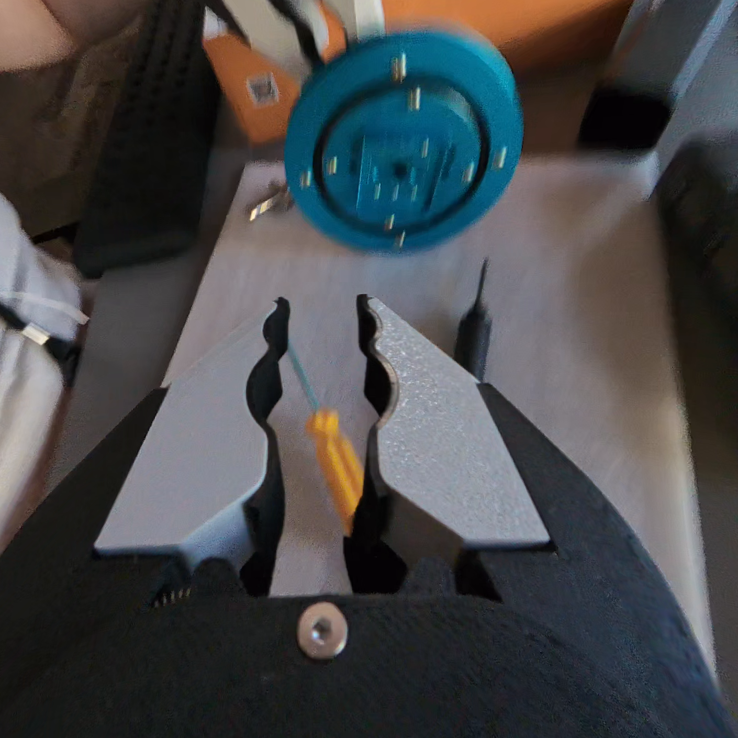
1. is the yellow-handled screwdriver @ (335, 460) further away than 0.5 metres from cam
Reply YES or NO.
NO.
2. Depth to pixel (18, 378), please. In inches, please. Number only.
10.1
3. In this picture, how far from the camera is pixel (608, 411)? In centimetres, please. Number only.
22.1
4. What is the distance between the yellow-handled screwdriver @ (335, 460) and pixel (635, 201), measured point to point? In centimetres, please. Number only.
23.3
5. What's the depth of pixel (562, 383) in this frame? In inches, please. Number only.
9.0
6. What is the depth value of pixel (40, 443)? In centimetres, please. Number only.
25.9
